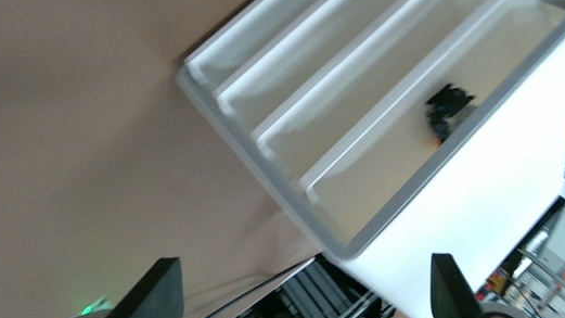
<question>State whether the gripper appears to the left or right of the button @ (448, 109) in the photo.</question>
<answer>Left</answer>
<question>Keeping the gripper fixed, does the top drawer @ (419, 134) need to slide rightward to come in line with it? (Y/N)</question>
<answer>N</answer>
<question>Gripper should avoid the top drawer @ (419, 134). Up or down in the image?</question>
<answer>Down</answer>
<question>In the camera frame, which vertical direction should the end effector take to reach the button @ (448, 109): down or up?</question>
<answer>Up</answer>
